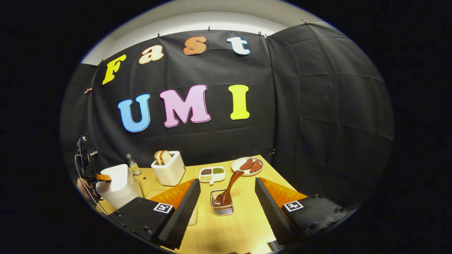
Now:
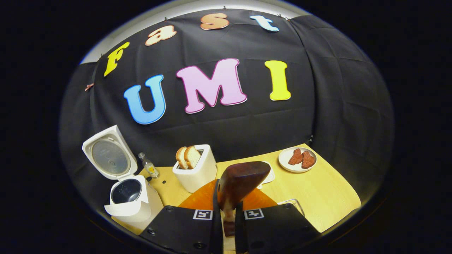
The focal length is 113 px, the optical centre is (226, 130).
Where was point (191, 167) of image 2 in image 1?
[164, 163]
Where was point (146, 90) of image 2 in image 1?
[135, 104]
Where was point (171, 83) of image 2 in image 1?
[155, 102]
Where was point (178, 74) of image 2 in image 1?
[160, 95]
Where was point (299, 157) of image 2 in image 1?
[250, 165]
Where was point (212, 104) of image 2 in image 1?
[184, 121]
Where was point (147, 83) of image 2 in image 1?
[137, 99]
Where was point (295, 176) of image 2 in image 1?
[242, 178]
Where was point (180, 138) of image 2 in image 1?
[159, 146]
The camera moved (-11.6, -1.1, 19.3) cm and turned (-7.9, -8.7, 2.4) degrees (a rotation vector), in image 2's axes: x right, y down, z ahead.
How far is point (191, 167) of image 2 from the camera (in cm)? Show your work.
In image 1: (164, 163)
Lens distortion: too large to triangulate
Estimated depth ≈ 38.3 cm
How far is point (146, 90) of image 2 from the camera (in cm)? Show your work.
In image 1: (135, 104)
Lens distortion: too large to triangulate
Estimated depth ≈ 51.4 cm
